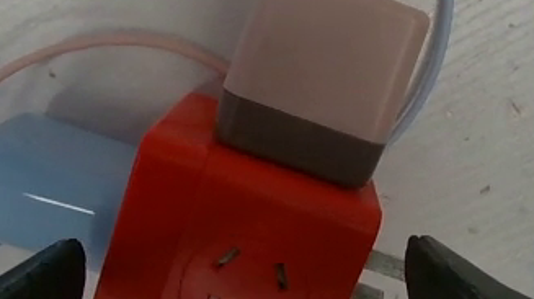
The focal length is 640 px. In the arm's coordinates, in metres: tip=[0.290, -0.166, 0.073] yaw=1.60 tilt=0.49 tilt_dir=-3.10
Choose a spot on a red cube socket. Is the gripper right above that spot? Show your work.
Red cube socket: at (235, 258)
Where the gripper would land: (246, 242)
Offset right in the image ≈ -0.002 m
Offset up in the image ≈ -0.003 m
Image right, in the arm's axes = (cos(yaw), sin(yaw)) = (cos(1.60), sin(1.60)) = (-0.029, 1.000)
Image up, in the arm's axes = (-sin(yaw), cos(yaw)) = (-1.000, -0.029)
Move = offset right × image right + offset up × image up = -0.002 × (-0.029, 1.000) + (-0.003) × (-1.000, -0.029) = (0.003, -0.002) m
Goal = tip + move = (0.290, -0.166) + (0.003, -0.002) = (0.293, -0.168) m
Distance to move = √(0.003² + (-0.002)²) = 0.004 m
Lined up (within 0.02 m)? 0.004 < 0.02, so yes
